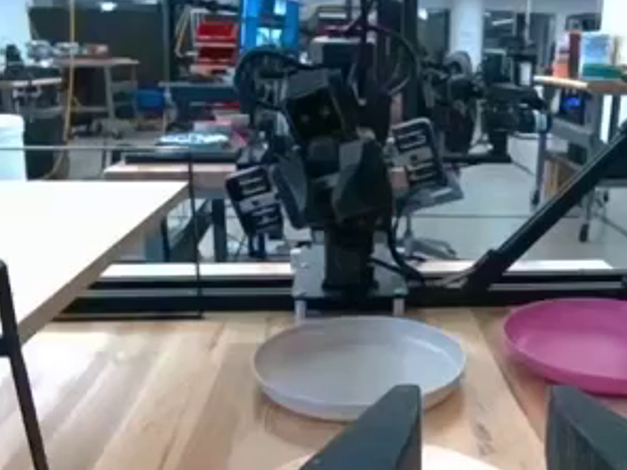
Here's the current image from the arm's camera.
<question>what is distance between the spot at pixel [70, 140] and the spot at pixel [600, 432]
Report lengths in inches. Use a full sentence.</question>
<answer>Measured point to point, the spot at pixel [70, 140] and the spot at pixel [600, 432] are 208.2 inches apart.</answer>
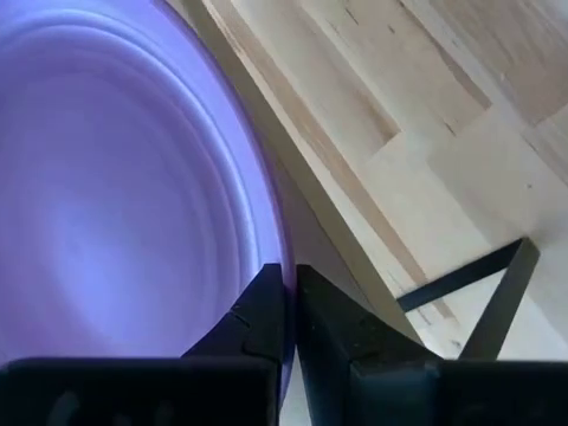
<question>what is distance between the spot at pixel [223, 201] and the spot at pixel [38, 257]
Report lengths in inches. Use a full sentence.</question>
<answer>Measured point to point, the spot at pixel [223, 201] and the spot at pixel [38, 257] are 4.0 inches apart.</answer>
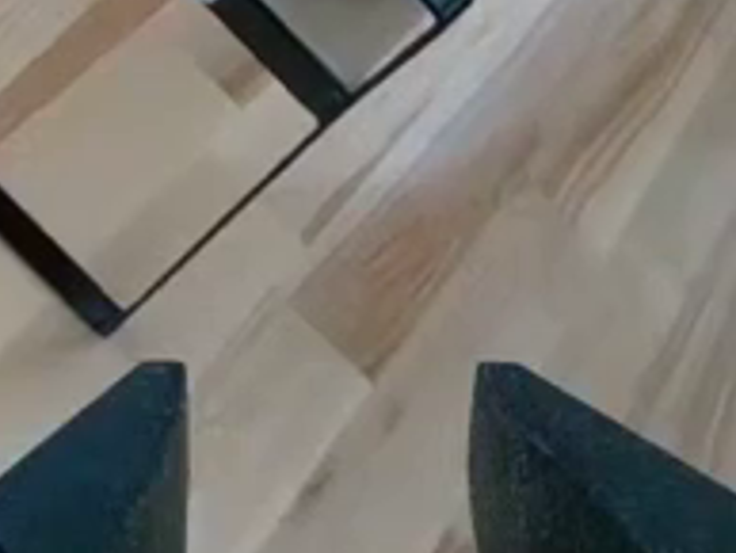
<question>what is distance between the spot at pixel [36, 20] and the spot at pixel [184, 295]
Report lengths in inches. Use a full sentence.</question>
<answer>Measured point to point, the spot at pixel [36, 20] and the spot at pixel [184, 295] are 4.0 inches apart.</answer>
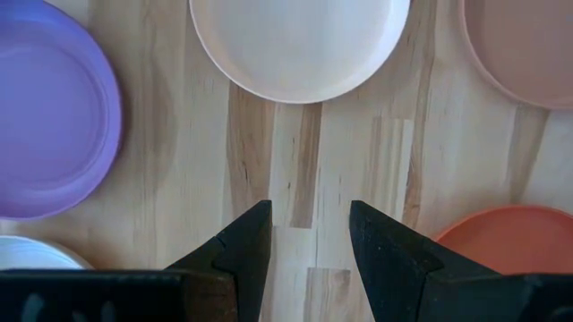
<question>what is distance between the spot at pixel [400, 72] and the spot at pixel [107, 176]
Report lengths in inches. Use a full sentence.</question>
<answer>Measured point to point, the spot at pixel [400, 72] and the spot at pixel [107, 176] are 11.7 inches apart.</answer>
